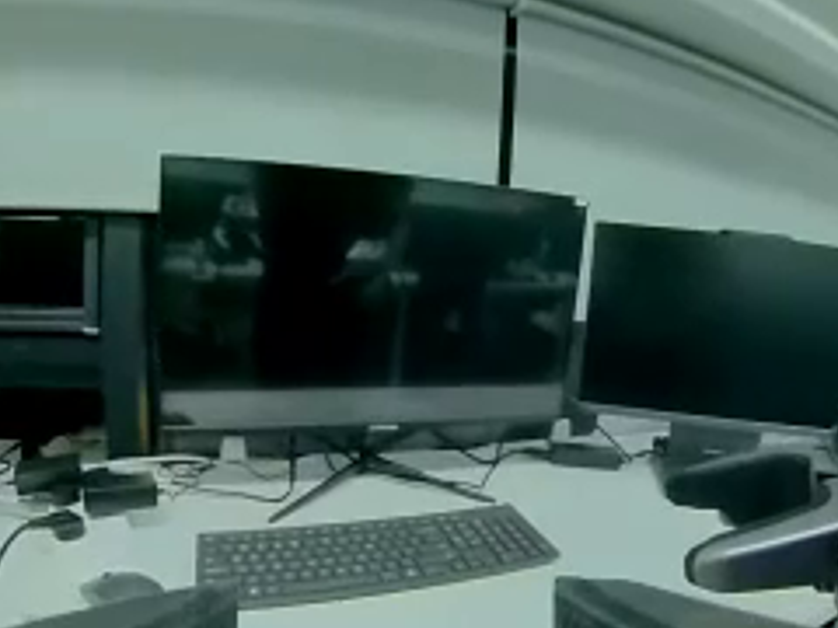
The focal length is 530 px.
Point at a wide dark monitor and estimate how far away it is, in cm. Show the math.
Position in the image: (315, 298)
Edges: (356, 426), (375, 175)
Apparent span = √((375 − 356)² + (426 − 175)²) = 252 px
Actual span ≈ 35.0 cm
Distance from the camera = focal length × actual span / apparent span = 530 × 35.0 / 252 = 73.6 cm
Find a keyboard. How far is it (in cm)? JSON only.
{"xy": [309, 563], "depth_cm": 55.6}
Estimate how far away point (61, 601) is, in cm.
44.5
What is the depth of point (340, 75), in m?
1.069
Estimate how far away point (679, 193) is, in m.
1.379
